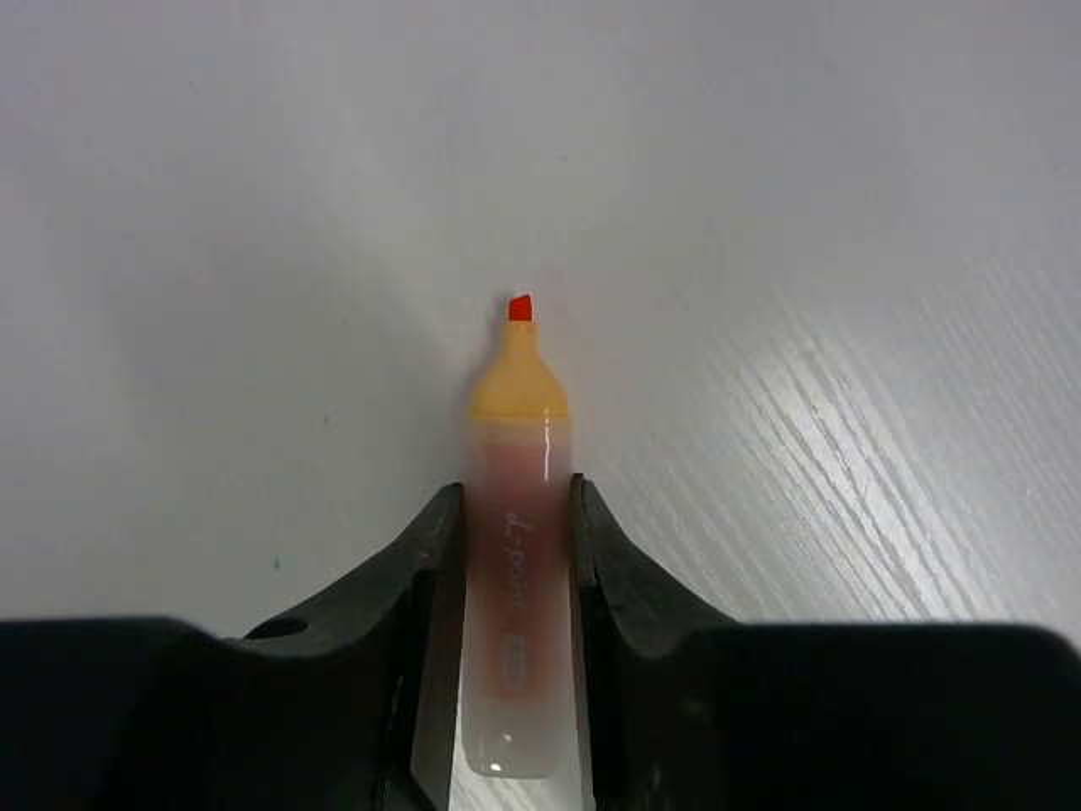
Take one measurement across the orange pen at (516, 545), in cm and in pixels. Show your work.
Real size ≈ 10.5 cm
Edge pixels: (516, 298), (516, 776)
Apparent size = 776 - 298 = 478 px
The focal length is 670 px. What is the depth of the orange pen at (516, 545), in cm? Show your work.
Distance = focal length × real size / apparent size = 670 × 10.5 / 478 = 14.7 cm
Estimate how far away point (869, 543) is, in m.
0.15
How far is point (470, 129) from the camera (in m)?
0.15
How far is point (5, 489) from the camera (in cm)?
15.3
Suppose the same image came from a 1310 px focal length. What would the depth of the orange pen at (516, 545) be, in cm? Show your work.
Distance = focal length × real size / apparent size = 1310 × 10.5 / 478 = 28.8 cm
